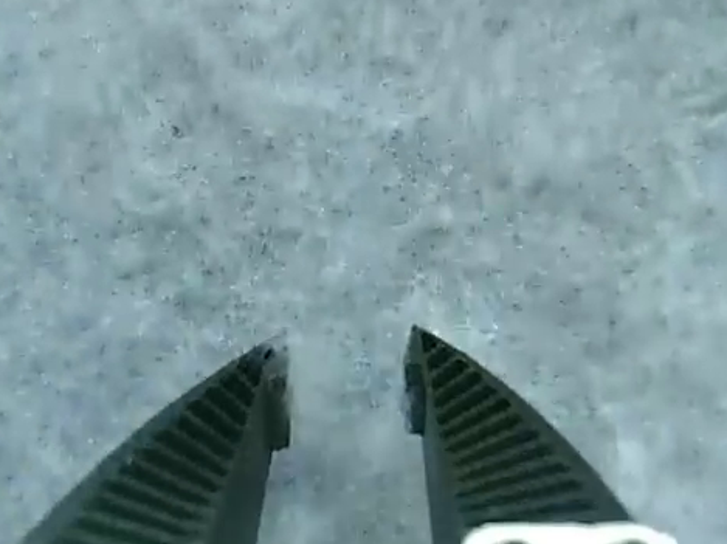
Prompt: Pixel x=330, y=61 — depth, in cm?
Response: 13.7 centimeters.

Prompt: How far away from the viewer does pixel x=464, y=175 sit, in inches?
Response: 5.3 inches.

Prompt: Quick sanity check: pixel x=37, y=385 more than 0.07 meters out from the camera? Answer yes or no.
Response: Yes.

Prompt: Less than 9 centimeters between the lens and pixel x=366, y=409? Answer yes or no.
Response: No.

